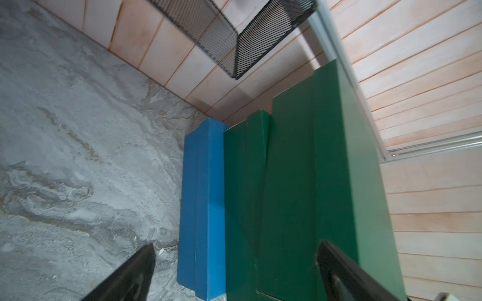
Along the tool's pointing axis, how far past the tip is the unstacked green shoebox located at column 246, row 137?
[A] 960 millimetres
[B] 259 millimetres
[C] 499 millimetres
Answer:
B
Is the unstacked green shoebox located at column 246, row 137 leftwards compared to the claw?
[A] No
[B] Yes
Answer:
A
